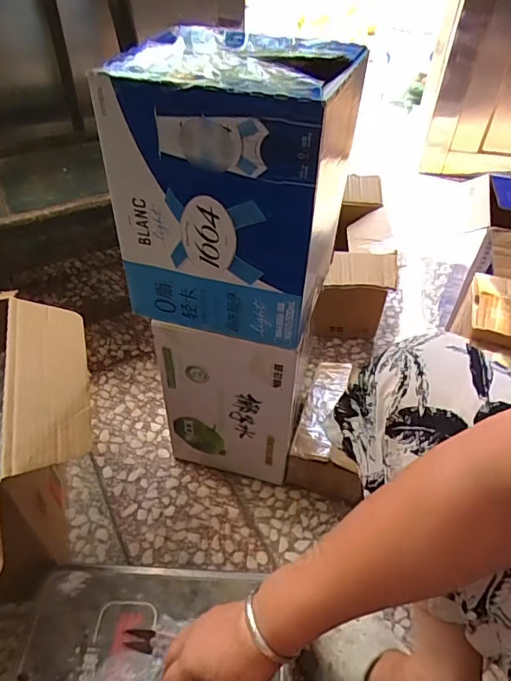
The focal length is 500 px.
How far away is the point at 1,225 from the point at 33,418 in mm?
356

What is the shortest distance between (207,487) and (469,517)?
0.532 m

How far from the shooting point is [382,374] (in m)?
0.437

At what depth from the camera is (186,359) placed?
637 millimetres

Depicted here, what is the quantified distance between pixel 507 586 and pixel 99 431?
0.666m

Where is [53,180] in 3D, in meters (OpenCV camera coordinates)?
(-0.340, -0.268, 0.840)

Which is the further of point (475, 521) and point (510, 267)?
point (510, 267)

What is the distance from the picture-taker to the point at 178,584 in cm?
59.5

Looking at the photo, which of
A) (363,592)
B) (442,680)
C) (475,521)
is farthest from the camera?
(442,680)

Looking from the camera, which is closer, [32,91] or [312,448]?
[312,448]

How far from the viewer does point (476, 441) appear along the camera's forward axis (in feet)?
1.033

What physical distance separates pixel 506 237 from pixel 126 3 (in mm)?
700

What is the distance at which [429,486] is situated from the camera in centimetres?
32.1

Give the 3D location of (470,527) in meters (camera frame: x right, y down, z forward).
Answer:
(0.132, 0.114, 0.307)

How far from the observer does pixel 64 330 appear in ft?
2.132

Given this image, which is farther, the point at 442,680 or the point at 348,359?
the point at 348,359

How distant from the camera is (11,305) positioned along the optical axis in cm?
65.5

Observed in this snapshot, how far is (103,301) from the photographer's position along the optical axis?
42.75 inches

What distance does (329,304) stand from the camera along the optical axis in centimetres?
90.4

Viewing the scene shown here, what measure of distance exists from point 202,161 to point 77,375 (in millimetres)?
311

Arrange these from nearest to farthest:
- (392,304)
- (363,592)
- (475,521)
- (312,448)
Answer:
(475,521)
(363,592)
(312,448)
(392,304)

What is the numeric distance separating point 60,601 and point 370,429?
16.27 inches

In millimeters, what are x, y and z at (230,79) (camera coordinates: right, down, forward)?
(-21, -217, 416)
